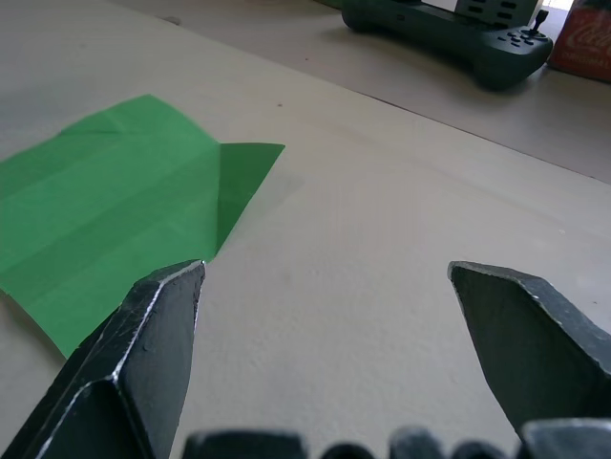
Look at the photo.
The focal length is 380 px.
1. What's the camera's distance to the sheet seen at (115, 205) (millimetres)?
The camera is 197 mm from the sheet seen at (115, 205).
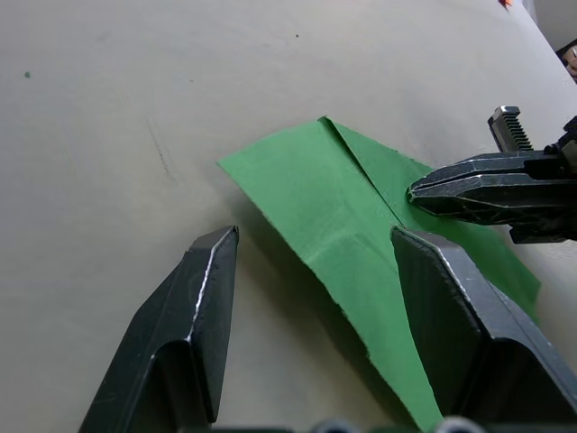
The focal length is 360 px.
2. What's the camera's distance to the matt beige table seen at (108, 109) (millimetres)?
The camera is 113 mm from the matt beige table seen at (108, 109).
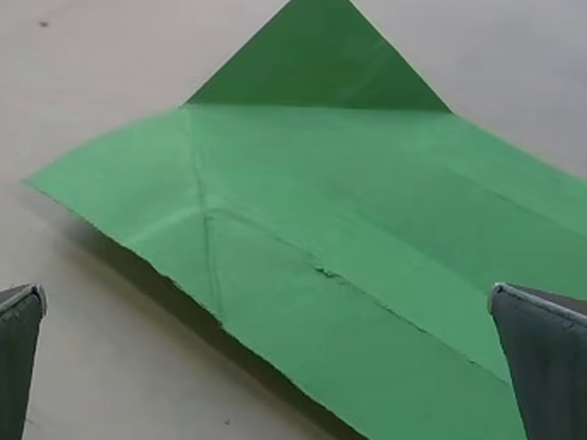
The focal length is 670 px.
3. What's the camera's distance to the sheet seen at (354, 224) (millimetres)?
The camera is 193 mm from the sheet seen at (354, 224).
